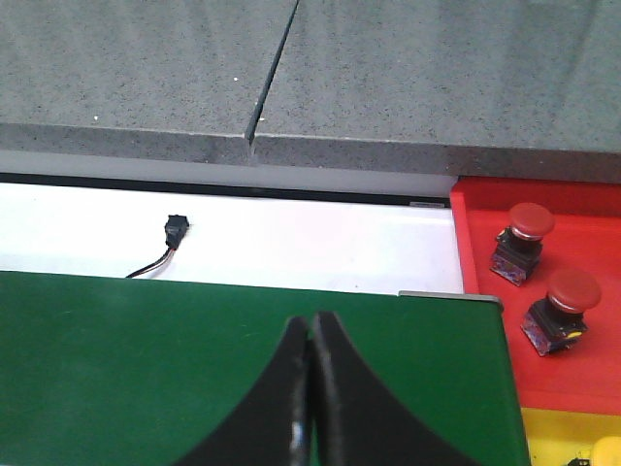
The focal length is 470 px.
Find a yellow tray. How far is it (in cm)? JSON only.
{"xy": [561, 436], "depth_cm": 35.5}
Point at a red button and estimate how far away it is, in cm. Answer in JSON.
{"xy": [574, 290], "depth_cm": 36.1}
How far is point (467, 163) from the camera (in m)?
0.479
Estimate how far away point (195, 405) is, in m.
0.323
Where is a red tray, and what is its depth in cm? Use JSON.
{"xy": [578, 379], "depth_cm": 39.2}
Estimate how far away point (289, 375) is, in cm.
8.5
